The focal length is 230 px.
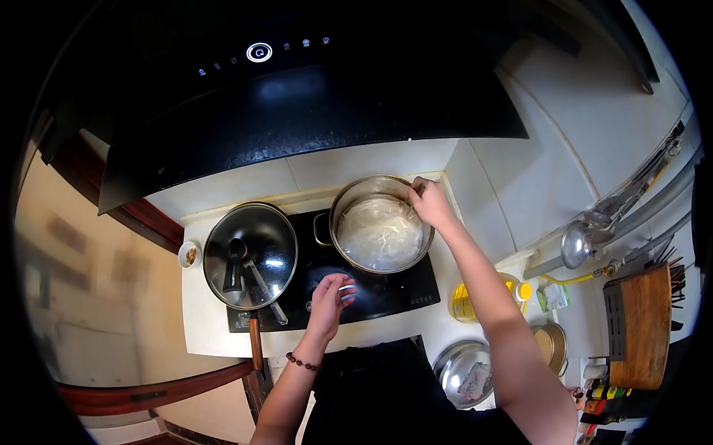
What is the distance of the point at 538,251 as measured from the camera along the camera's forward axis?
29.33 inches

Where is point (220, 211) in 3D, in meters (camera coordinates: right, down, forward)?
(-0.588, -0.025, 0.815)

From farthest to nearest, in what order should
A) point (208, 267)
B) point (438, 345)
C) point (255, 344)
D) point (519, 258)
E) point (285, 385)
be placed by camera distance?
point (519, 258)
point (438, 345)
point (208, 267)
point (255, 344)
point (285, 385)

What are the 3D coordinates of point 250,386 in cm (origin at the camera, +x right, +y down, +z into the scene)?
(-78.6, 119.9, 113.7)

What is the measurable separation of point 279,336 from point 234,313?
19.2 cm

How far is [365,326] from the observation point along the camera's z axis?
697mm

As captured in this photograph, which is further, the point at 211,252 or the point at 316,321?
the point at 211,252

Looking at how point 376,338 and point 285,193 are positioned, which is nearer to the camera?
point 376,338

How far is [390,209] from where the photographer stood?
713 millimetres

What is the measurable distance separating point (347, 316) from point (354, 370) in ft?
0.96

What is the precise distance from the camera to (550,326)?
626 millimetres

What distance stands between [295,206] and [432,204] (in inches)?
23.48

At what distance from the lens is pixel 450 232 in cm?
42.7

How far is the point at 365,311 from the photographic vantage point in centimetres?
71.8

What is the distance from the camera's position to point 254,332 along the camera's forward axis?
53.1 cm

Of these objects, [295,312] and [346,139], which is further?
[295,312]

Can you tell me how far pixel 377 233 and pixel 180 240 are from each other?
84.6 centimetres

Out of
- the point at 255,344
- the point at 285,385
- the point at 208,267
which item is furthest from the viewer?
the point at 208,267

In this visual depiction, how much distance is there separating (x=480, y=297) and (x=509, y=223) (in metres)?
0.29

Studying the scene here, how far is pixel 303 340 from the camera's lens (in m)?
0.37

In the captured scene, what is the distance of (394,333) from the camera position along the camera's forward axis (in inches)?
27.23

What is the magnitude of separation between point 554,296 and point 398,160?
86.2 cm

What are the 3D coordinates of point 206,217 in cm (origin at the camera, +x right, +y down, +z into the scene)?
(-67.4, 0.1, 82.3)
